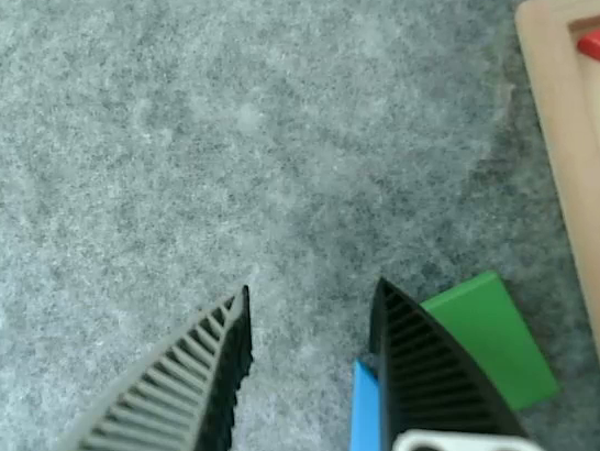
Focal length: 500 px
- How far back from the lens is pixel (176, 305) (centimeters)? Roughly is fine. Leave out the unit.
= 15
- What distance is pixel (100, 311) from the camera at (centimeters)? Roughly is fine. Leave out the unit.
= 16
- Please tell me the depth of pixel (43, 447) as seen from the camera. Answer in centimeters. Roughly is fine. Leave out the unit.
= 16
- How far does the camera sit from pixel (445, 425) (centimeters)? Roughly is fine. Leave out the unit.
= 8
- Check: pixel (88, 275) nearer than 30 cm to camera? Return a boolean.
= true
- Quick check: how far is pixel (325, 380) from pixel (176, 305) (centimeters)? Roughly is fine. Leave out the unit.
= 5
